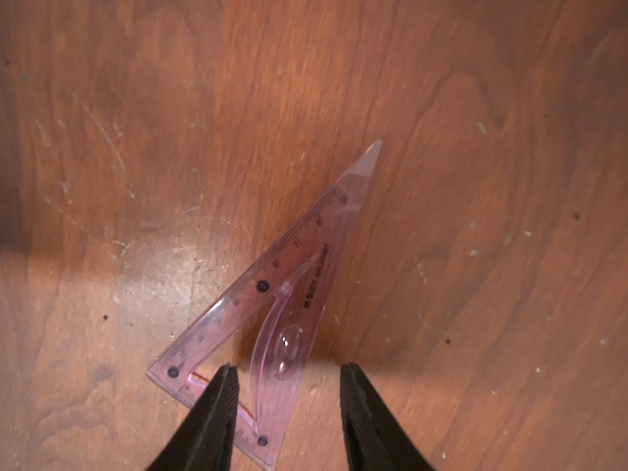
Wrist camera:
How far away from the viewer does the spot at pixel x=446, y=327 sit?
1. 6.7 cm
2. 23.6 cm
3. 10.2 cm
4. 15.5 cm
3.
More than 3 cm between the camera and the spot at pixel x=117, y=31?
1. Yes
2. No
1.
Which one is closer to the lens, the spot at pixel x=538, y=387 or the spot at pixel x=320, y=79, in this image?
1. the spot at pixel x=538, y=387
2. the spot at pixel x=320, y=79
2.
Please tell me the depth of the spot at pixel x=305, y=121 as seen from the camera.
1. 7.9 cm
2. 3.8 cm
1.
